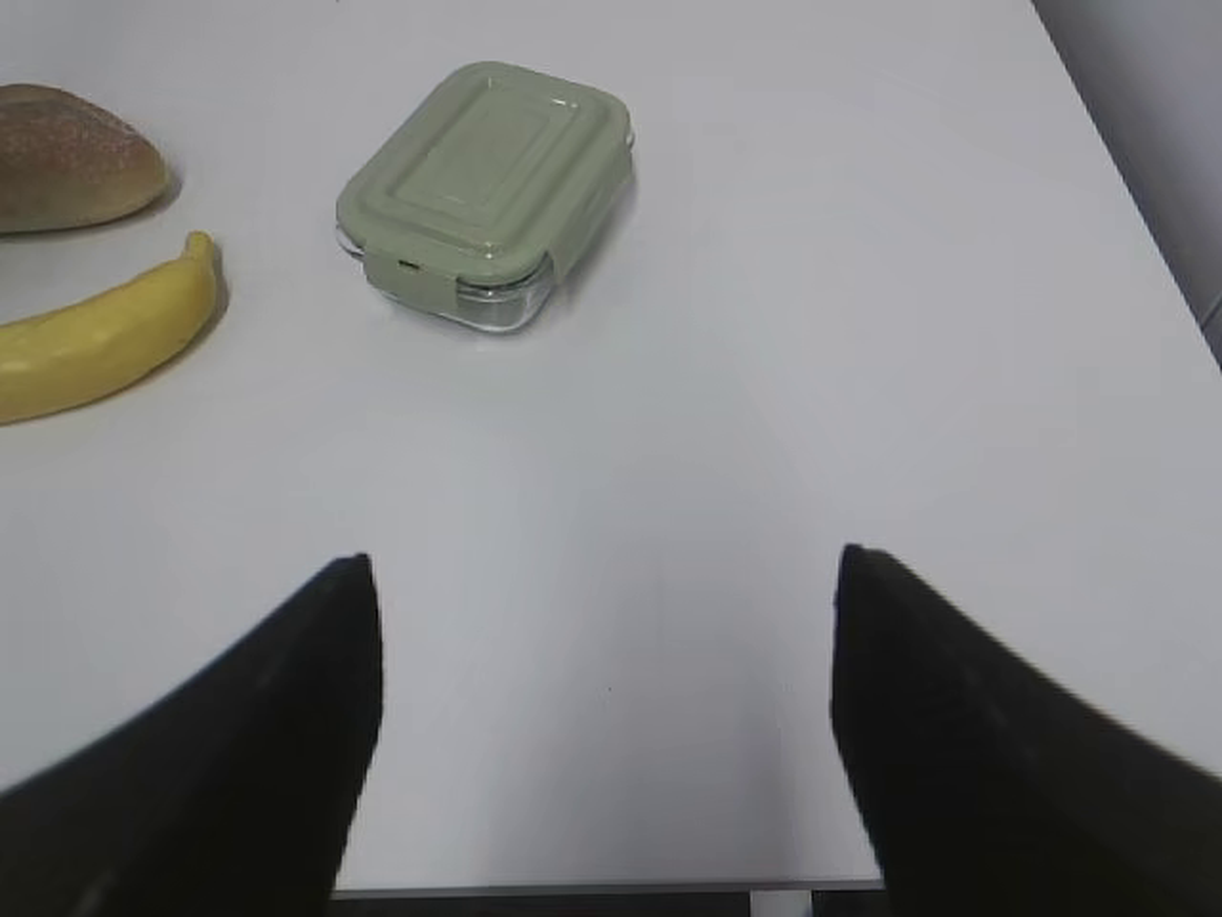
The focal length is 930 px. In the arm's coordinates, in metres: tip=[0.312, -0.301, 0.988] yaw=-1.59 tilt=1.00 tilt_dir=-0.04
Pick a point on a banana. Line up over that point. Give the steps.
Banana: at (65, 358)
Where the gripper would land: (581, 873)
Offset right in the picture ≈ -0.213 m
Offset up in the picture ≈ 0.197 m
Picture right, in the arm's axes = (cos(yaw), sin(yaw)) = (cos(-1.59), sin(-1.59)) = (-0.019, -1.000)
Picture up, in the arm's axes = (-sin(yaw), cos(yaw)) = (1.000, -0.019)
Move = offset right × picture right + offset up × picture up = -0.213 × (-0.019, -1.000) + 0.197 × (1.000, -0.019) = (0.201, 0.209) m
Target = tip + move = (0.312, -0.301) + (0.201, 0.209) = (0.513, -0.092) m
Length of the move = √(0.201² + 0.209²) = 0.290 m
Lined up already (within 0.02 m)? 0.290 ≥ 0.02, so no
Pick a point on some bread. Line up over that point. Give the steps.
Bread: at (79, 167)
Where the gripper would land: (581, 873)
Offset right in the picture ≈ -0.237 m
Offset up in the picture ≈ 0.308 m
Picture right, in the arm's axes = (cos(yaw), sin(yaw)) = (cos(-1.59), sin(-1.59)) = (-0.019, -1.000)
Picture up, in the arm's axes = (-sin(yaw), cos(yaw)) = (1.000, -0.019)
Move = offset right × picture right + offset up × picture up = -0.237 × (-0.019, -1.000) + 0.308 × (1.000, -0.019) = (0.313, 0.231) m
Target = tip + move = (0.312, -0.301) + (0.313, 0.231) = (0.625, -0.070) m
Length of the move = √(0.313² + 0.231²) = 0.389 m
Lined up already (within 0.02 m)? 0.389 ≥ 0.02, so no
